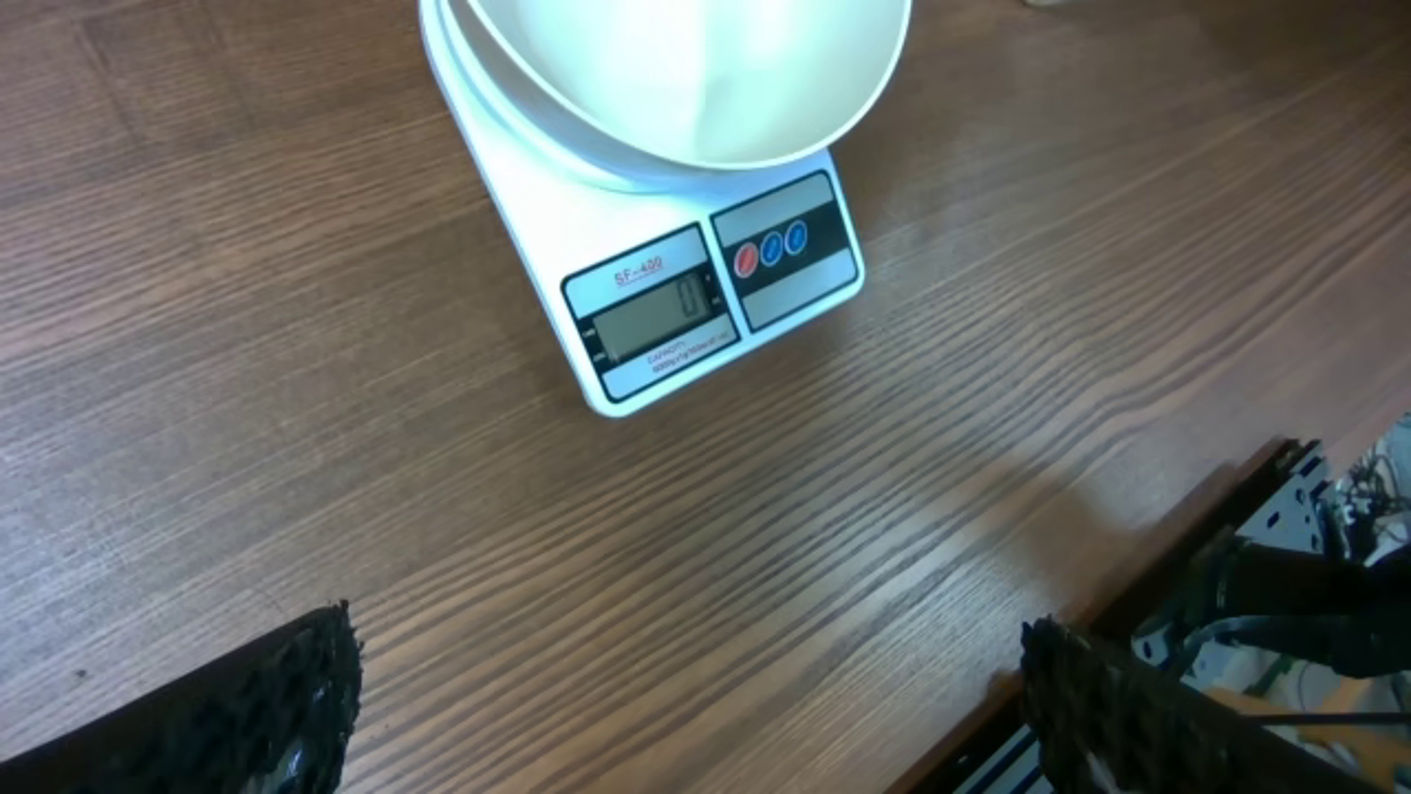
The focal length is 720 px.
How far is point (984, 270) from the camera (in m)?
0.400
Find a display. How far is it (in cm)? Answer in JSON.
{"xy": [669, 307], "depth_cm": 30.2}
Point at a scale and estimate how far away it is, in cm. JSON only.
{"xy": [684, 267], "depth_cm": 30.3}
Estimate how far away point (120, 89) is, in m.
0.241
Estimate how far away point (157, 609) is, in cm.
24.3
